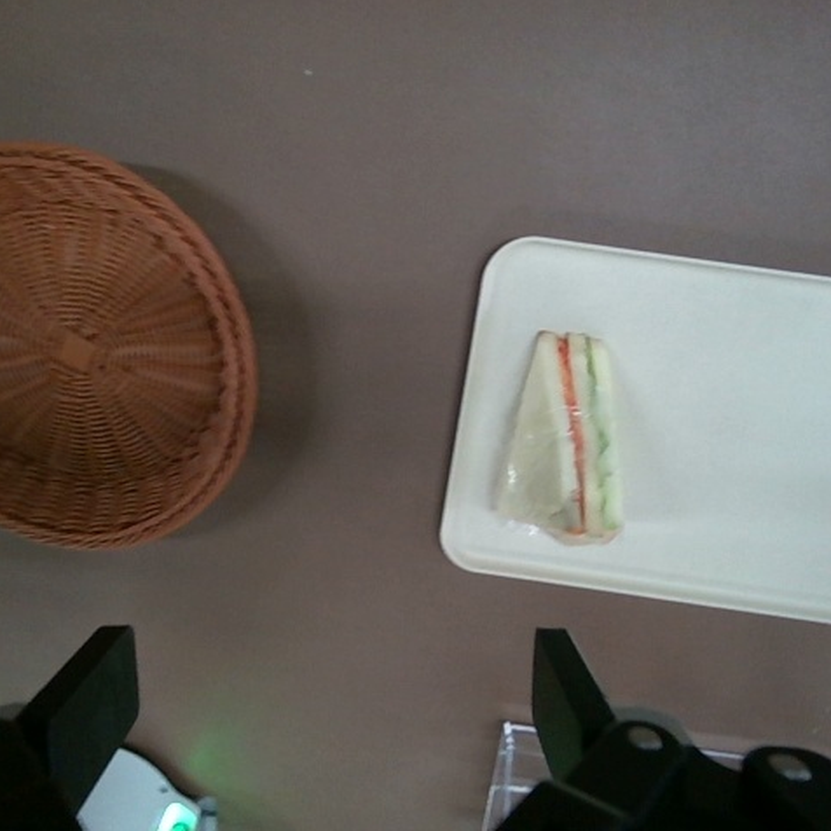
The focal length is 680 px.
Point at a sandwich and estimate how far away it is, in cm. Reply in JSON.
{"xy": [557, 482], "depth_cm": 44.7}
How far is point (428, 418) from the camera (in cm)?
52.3
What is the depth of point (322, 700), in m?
0.619
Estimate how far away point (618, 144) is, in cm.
45.0
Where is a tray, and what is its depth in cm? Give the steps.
Location: (779, 421)
Endpoints: (682, 601), (728, 265)
Apparent span = sqrt((728 - 682)**2 + (601 - 265)**2) = 339 px
True span ~ 26.8 cm
Depth = focal length * true span / apparent span = 680 * 26.8 / 339 = 53.8 cm
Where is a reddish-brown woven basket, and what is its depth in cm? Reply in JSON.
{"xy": [58, 343], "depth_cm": 51.3}
